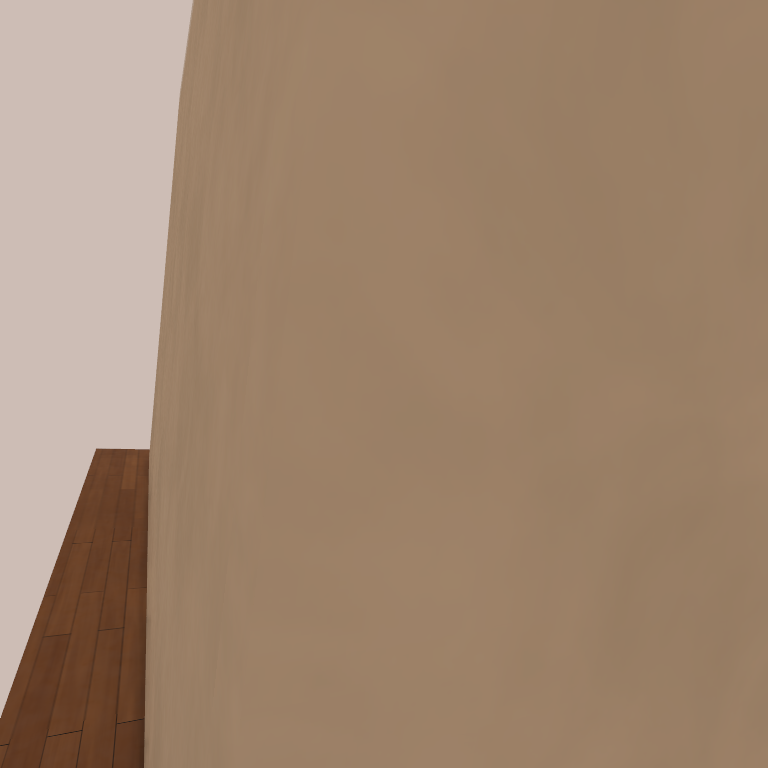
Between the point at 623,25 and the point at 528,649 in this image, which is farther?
the point at 528,649

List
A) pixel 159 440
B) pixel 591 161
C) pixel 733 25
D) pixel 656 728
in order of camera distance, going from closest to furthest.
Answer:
pixel 591 161 → pixel 733 25 → pixel 656 728 → pixel 159 440

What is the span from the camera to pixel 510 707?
1.376ft

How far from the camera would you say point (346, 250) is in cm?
29.9

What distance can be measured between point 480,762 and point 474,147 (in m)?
0.47

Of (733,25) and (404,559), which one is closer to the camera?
(404,559)

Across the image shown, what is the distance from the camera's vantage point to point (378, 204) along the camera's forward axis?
30.2 centimetres

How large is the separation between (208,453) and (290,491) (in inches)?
11.51

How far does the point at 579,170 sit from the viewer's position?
359 millimetres

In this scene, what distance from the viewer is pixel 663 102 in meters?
0.38

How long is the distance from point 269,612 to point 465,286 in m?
0.24

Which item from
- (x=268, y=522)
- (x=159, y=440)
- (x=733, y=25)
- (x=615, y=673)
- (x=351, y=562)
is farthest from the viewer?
(x=159, y=440)

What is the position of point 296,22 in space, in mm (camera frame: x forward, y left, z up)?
(323, 56, 230)

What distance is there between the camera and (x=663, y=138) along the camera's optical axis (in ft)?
1.27

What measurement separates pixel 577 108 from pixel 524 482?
26.9 cm

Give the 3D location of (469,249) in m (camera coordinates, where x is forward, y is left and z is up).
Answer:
(0.333, -0.056, 0.088)

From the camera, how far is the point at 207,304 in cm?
69.8

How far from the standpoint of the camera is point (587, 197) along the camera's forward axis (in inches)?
14.42

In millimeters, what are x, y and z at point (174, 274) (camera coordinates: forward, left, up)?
(1861, 768, 401)

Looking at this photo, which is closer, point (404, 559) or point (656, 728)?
point (404, 559)

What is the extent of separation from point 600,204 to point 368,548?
0.973ft

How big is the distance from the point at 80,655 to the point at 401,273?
1877 millimetres

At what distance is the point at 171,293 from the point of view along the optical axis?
2.00 m
